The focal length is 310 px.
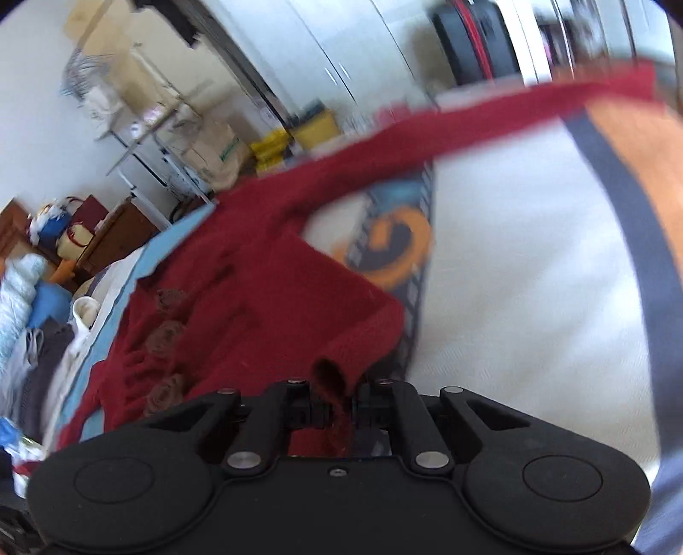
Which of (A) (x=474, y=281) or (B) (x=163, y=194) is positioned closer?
(A) (x=474, y=281)

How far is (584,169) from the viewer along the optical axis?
158 mm

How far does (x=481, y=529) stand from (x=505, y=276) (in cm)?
14.3

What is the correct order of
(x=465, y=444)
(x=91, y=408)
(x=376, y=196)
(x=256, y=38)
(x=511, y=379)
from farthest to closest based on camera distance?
(x=256, y=38) → (x=91, y=408) → (x=376, y=196) → (x=511, y=379) → (x=465, y=444)

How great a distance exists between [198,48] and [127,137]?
783mm

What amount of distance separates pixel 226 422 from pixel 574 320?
0.148m

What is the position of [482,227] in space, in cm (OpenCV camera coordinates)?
(8.8, -4.3, 18.0)

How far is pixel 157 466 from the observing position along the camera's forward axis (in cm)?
4.9

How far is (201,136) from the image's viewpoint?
140.0cm

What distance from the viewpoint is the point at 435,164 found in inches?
9.46

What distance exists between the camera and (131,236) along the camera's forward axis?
128.3 cm

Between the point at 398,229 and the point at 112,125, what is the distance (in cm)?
217.6

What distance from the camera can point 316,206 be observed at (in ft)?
0.948

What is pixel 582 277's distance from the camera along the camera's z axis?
0.419 feet

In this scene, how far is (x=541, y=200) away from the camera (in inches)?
6.53

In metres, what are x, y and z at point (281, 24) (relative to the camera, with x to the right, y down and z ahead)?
(-0.291, -1.401, 1.181)

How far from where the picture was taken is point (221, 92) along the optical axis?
1559 millimetres

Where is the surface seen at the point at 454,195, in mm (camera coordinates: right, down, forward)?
(82, -72, 208)

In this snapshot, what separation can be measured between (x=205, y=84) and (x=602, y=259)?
80.29 inches

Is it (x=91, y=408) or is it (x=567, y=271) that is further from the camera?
(x=91, y=408)

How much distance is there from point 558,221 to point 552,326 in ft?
0.228

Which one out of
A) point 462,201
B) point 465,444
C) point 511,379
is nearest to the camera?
point 465,444

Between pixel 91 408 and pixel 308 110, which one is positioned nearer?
pixel 91 408
